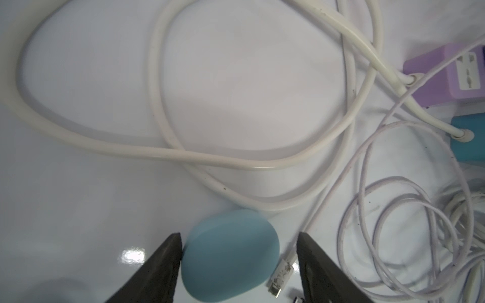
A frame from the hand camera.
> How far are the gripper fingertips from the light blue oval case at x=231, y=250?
approx 8mm
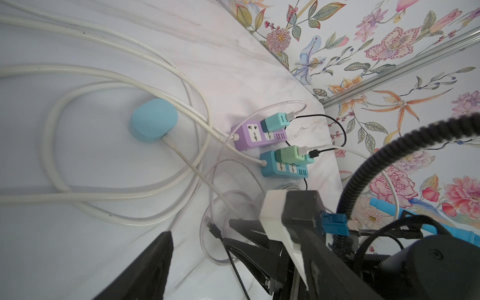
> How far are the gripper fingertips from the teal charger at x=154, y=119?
approx 168mm
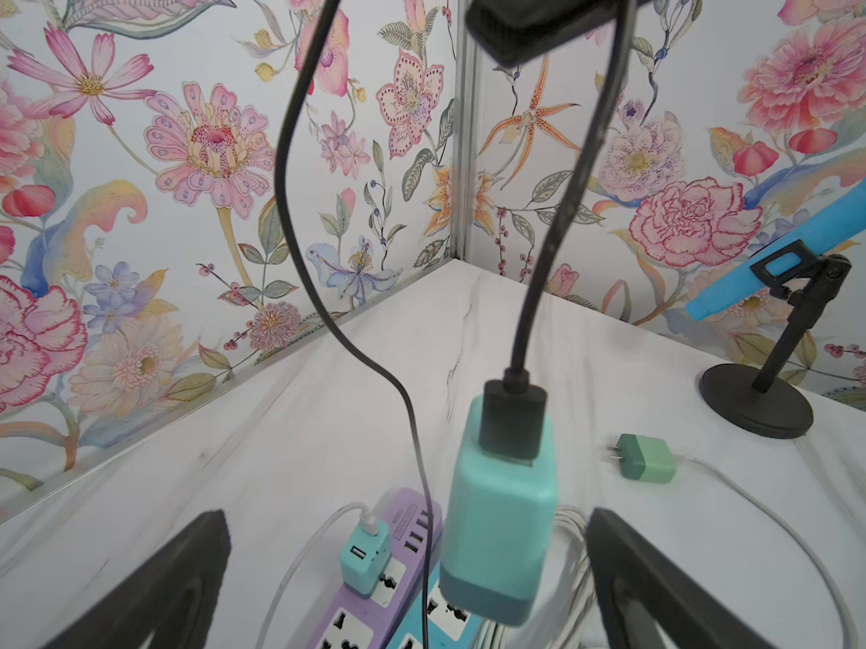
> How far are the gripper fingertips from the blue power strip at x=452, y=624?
approx 248mm
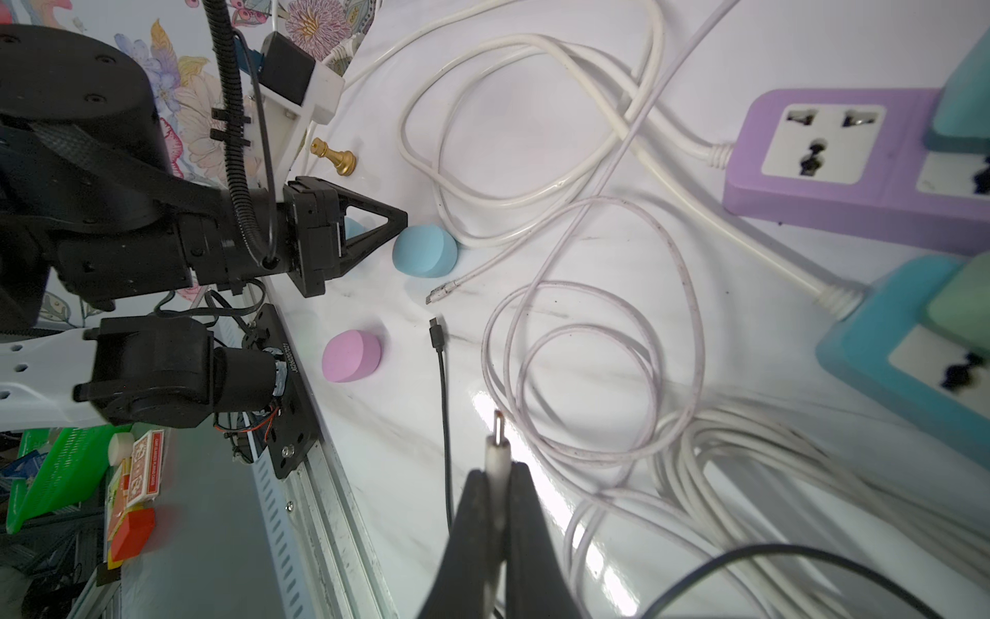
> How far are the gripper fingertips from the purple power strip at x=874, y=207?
approx 183mm
